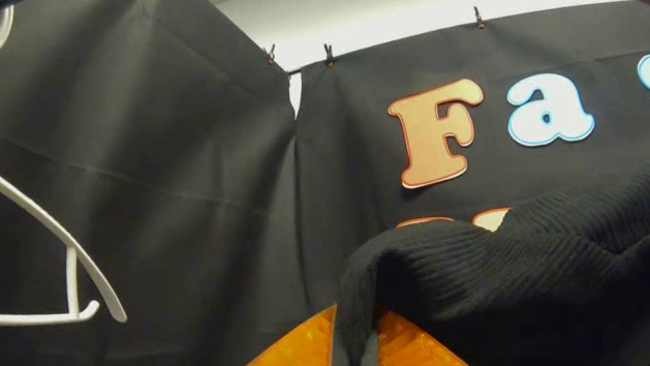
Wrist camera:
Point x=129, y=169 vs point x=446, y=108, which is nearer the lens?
Point x=129, y=169.
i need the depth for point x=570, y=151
58.7 cm.
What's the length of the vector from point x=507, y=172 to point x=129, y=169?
79.7 cm.
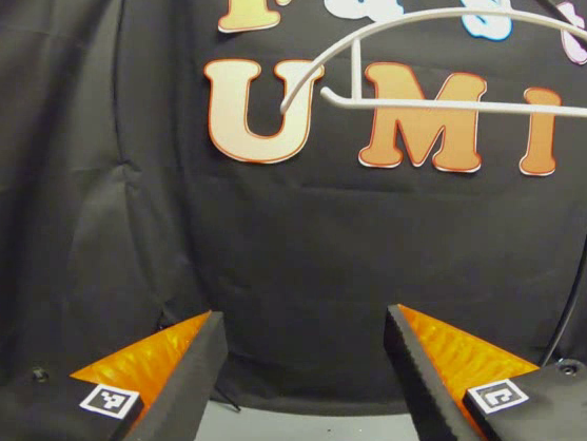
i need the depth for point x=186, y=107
83.9 cm.
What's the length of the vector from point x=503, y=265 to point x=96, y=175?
115.8 cm.
